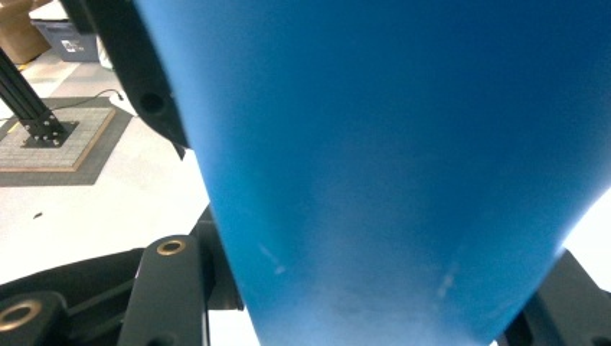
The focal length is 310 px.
**Question:** I want to know how far the spot at [120, 144] is from the camera.
1) 140.6 centimetres 2) 372.4 centimetres 3) 228.8 centimetres 4) 86.4 centimetres
**Answer:** 1

**Question:** ok so the spot at [94, 195] and the spot at [528, 322], which one is further away from the camera in this shot
1) the spot at [94, 195] 2) the spot at [528, 322]
**Answer:** 1

**Question:** I want the depth gap: how far behind the spot at [487, 312] is the spot at [22, 28]?
1) 370.2 centimetres 2) 180.6 centimetres
**Answer:** 2

**Question:** How much distance separates the camera from the spot at [376, 304]?
1) 14.1 centimetres 2) 6.2 centimetres 3) 9.4 centimetres
**Answer:** 2

**Question:** What's the spatial distance between the spot at [120, 144] and the spot at [94, 195]?
1) 15.4 centimetres 2) 29.3 centimetres
**Answer:** 2

**Question:** Can you tell if the spot at [25, 208] is more than 50 centimetres away from the camera?
1) No 2) Yes
**Answer:** 2

**Question:** Can you estimate how far the spot at [528, 322] is from the spot at [376, 304]?
1) 1.9 centimetres 2) 1.1 centimetres 3) 3.3 centimetres
**Answer:** 3

**Question:** How far is the spot at [25, 208] to the spot at [487, 312]?
1) 89.4 centimetres 2) 155.4 centimetres
**Answer:** 2

